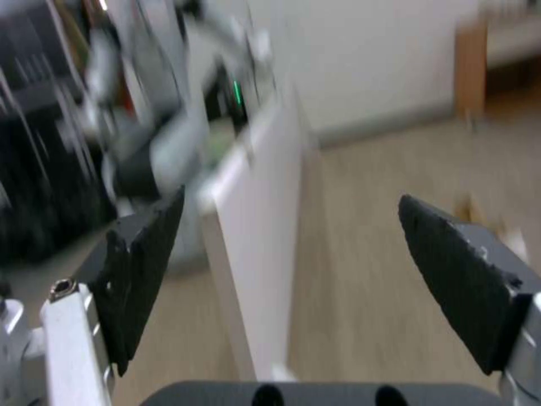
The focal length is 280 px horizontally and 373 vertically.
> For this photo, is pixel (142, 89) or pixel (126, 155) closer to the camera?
pixel (126, 155)
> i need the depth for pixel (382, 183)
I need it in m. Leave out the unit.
1.32
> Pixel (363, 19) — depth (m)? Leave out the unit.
1.78
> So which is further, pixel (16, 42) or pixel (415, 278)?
pixel (16, 42)
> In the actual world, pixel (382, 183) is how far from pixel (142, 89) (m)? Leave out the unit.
1.15
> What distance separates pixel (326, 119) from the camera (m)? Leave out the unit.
1.97
